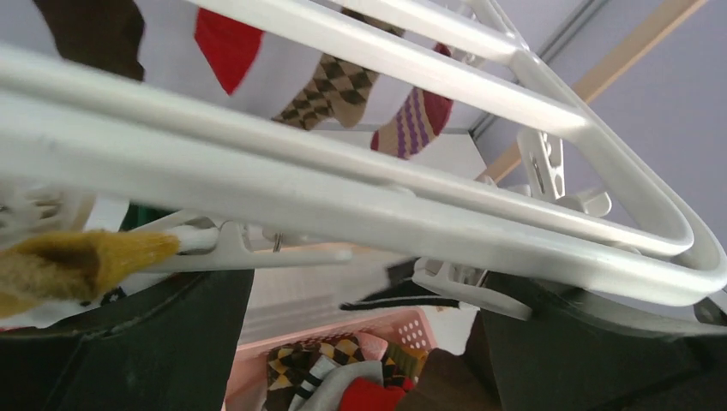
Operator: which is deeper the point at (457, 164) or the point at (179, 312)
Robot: point at (457, 164)
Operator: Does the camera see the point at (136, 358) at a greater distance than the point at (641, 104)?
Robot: no
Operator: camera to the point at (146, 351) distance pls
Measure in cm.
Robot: 7.6
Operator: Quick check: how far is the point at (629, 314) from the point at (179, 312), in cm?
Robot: 10.0
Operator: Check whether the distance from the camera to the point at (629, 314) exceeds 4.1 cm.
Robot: yes
